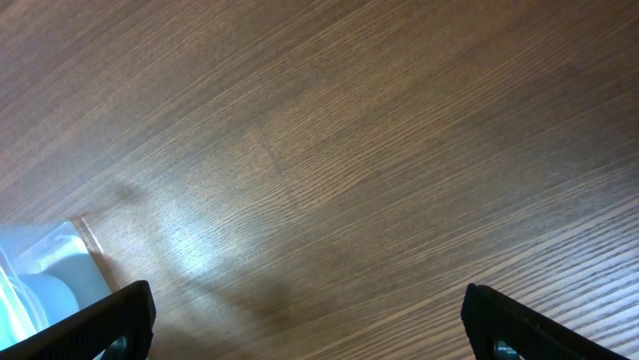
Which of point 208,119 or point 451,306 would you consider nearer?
point 451,306

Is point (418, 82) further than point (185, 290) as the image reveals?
No

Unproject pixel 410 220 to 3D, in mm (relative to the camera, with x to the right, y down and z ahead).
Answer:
(85, 38, 293)

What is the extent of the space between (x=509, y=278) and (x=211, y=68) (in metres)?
0.343

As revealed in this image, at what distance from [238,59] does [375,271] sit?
0.246 meters

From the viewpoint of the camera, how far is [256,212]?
32.2 cm

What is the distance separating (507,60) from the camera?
0.905ft

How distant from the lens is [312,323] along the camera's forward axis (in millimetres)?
312

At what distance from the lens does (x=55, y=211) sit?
37.0cm

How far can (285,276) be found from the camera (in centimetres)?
31.7

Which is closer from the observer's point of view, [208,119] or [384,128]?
[384,128]

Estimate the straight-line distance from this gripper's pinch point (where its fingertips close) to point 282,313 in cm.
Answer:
24.6

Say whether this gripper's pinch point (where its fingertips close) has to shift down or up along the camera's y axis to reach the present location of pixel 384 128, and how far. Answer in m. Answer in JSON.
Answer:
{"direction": "up", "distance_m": 0.081}

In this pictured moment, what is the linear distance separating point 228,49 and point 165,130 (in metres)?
0.107

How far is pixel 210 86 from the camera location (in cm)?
33.0

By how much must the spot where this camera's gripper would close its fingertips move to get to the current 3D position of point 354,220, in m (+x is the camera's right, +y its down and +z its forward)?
(0.036, 0.004, 0.208)

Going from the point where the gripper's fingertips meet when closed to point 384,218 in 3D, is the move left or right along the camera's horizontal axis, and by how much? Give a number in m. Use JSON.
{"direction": "right", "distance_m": 0.063}

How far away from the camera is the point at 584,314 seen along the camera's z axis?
26.6cm

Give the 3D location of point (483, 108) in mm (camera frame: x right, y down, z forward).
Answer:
(145, -61, 280)

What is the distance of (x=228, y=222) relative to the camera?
1.076ft

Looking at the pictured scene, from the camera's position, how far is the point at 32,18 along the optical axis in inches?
14.68

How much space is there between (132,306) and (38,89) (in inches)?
16.65

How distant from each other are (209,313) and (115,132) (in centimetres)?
22.0

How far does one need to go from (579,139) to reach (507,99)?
2.57 inches

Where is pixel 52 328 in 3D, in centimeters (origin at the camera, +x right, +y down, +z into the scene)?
(-5.1, 2.9, 6.3)
